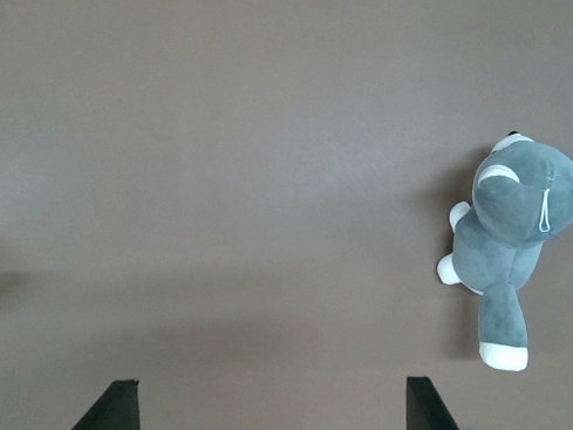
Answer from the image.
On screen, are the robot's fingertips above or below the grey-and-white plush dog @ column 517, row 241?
The robot's fingertips appear below the grey-and-white plush dog @ column 517, row 241 in the shot.
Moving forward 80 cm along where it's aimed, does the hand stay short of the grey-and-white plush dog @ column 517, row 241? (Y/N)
N
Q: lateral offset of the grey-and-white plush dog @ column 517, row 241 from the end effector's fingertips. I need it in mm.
252 mm to the right, roughly.
